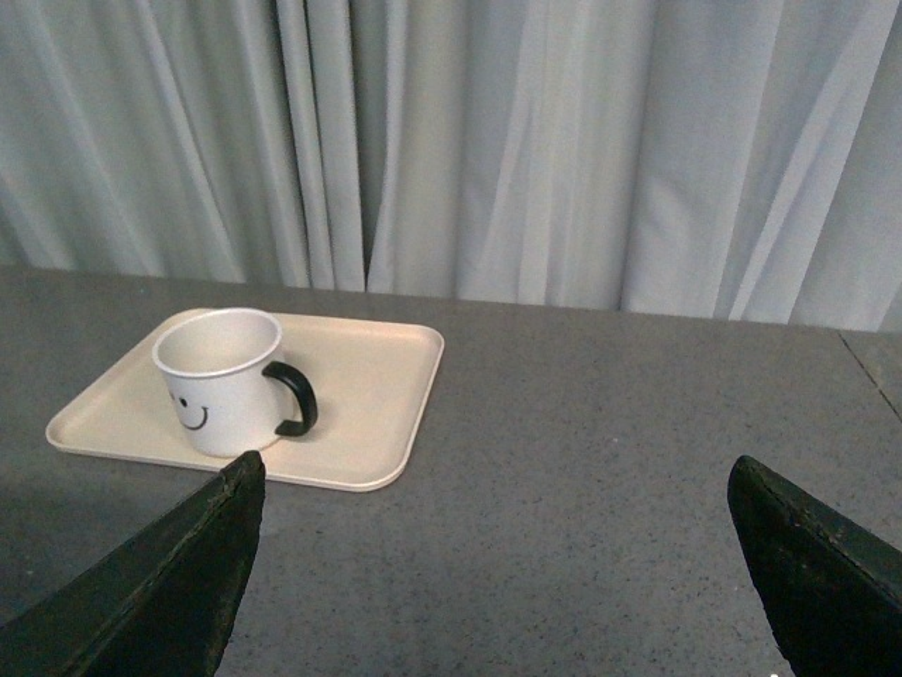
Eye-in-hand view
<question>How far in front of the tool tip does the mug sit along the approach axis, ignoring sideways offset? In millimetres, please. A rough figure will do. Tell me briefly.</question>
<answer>255 mm more.</answer>
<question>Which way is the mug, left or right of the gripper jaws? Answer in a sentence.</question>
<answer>The answer is left.</answer>
